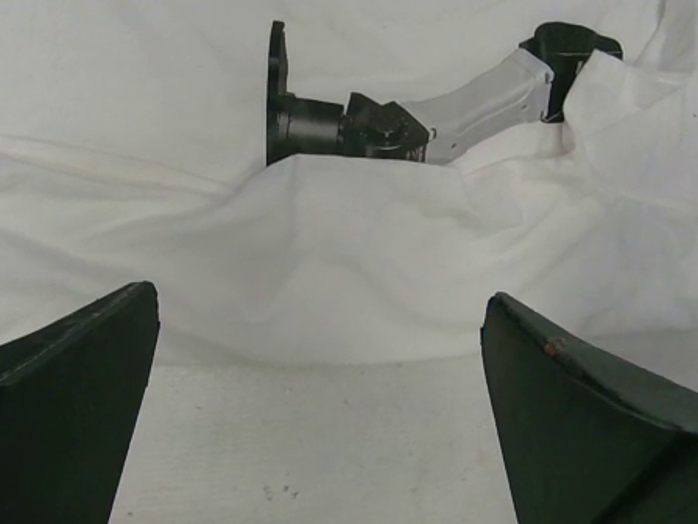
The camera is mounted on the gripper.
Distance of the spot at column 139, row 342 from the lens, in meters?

Looks like 0.138 m.

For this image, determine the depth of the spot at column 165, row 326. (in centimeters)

33.7 cm from the camera.

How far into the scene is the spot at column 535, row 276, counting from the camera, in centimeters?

Maybe 40.6 cm.

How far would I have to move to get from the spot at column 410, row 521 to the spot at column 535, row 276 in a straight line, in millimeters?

Straight line: 184 mm.

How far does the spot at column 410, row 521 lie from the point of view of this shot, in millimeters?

It's about 420 mm away.

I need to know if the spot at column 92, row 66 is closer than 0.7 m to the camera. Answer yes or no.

yes

